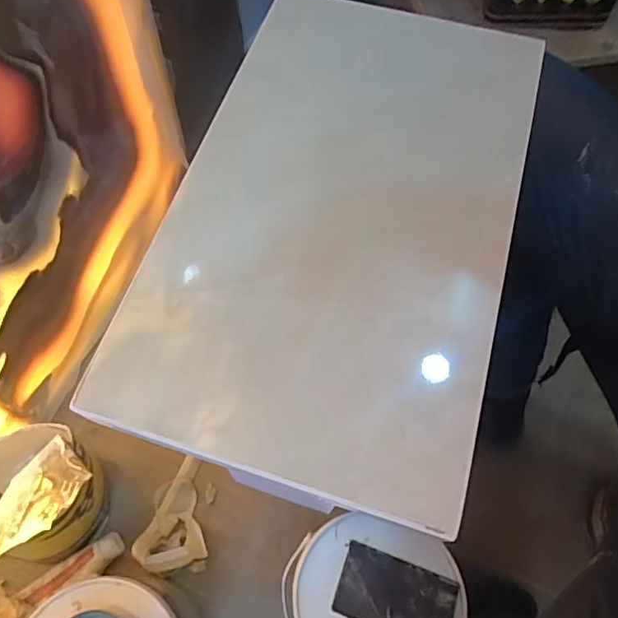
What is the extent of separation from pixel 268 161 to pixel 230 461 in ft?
0.618

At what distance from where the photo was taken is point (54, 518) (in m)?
0.508

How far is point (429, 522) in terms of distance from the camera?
25.1 cm

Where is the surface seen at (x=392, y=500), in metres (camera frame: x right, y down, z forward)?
(0.039, 0.091, 0.255)

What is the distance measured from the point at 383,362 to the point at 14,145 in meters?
0.480

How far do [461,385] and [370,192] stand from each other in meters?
0.131

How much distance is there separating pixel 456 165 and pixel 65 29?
0.451m

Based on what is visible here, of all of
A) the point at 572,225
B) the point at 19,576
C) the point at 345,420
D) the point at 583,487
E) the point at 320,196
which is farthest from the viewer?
the point at 583,487

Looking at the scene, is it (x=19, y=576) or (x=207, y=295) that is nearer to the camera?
(x=207, y=295)

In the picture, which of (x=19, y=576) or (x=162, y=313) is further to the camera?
(x=19, y=576)

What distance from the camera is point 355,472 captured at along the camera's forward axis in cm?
25.9

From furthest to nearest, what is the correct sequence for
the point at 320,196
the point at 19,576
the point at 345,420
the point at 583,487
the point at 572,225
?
1. the point at 583,487
2. the point at 19,576
3. the point at 572,225
4. the point at 320,196
5. the point at 345,420

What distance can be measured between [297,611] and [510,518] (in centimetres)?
41.7

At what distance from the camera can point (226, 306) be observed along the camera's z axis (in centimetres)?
29.3

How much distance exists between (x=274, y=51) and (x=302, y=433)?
27.3cm

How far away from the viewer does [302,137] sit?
1.164 feet

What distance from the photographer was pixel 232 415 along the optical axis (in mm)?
269

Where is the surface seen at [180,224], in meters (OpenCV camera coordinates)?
(-0.076, -0.050, 0.311)

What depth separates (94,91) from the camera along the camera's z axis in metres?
0.629

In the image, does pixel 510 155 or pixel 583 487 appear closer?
pixel 510 155

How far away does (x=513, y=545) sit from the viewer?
0.809 metres

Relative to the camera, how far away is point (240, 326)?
11.36 inches

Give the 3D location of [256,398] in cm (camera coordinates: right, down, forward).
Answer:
(-2.7, 4.6, 27.4)
